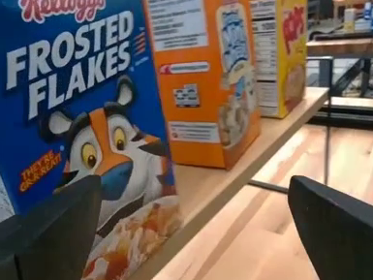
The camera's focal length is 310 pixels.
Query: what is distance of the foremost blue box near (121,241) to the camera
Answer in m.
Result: 0.136 m
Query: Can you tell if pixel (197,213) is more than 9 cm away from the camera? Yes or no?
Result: yes
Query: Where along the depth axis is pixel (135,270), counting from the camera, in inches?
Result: 5.6 in
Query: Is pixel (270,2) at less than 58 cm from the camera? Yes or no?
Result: yes
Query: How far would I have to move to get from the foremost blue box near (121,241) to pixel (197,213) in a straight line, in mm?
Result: 51 mm
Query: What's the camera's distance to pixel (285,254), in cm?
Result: 33.5 cm
